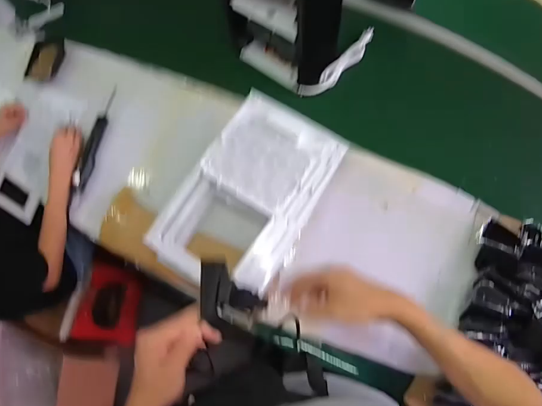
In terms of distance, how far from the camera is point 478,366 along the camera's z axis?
1.127ft

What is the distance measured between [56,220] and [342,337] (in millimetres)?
679

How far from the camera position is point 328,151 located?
66.7cm

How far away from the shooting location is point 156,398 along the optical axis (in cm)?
36.6

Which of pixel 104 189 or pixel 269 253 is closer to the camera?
pixel 269 253

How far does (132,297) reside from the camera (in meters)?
1.36

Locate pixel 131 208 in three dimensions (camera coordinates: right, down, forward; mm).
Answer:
(-295, 11, 740)

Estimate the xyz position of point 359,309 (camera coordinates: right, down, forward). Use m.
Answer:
(0.107, 0.128, 0.425)

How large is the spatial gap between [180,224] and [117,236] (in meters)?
0.17

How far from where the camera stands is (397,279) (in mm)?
690

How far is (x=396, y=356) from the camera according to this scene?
65.8 centimetres

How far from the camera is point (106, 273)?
1.21m

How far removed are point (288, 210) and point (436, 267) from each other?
33.1cm

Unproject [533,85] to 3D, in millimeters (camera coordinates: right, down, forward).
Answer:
(708, -328, 778)

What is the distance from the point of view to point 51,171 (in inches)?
30.45

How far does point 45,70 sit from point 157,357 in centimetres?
93.7

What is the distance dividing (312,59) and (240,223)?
375mm

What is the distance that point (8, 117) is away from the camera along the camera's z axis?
880mm

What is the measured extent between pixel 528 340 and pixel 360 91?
69.0 centimetres
